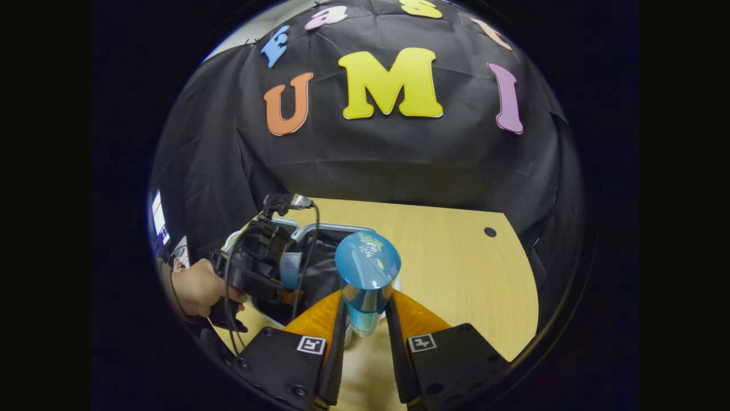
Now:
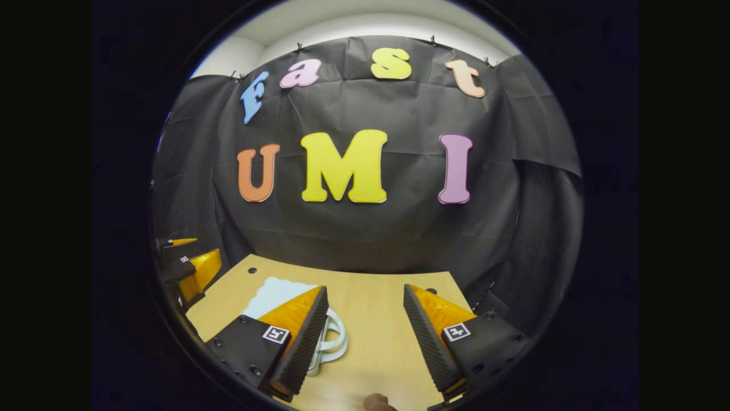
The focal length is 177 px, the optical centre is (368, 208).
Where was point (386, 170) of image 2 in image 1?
[439, 85]
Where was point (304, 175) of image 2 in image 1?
[345, 92]
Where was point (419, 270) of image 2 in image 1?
[475, 207]
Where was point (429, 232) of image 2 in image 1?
[488, 158]
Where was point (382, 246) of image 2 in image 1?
[438, 171]
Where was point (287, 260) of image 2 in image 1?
[325, 195]
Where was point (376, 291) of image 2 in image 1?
[432, 224]
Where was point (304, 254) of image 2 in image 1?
[346, 185]
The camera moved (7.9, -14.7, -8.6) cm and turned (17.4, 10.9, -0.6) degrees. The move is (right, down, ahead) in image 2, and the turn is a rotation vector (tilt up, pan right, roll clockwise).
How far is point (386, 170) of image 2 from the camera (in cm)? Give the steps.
In image 1: (439, 85)
Lens distortion: too large to triangulate
Estimated depth ≈ 68.5 cm
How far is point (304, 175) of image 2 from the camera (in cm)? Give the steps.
In image 1: (345, 92)
Lens distortion: too large to triangulate
Estimated depth ≈ 73.5 cm
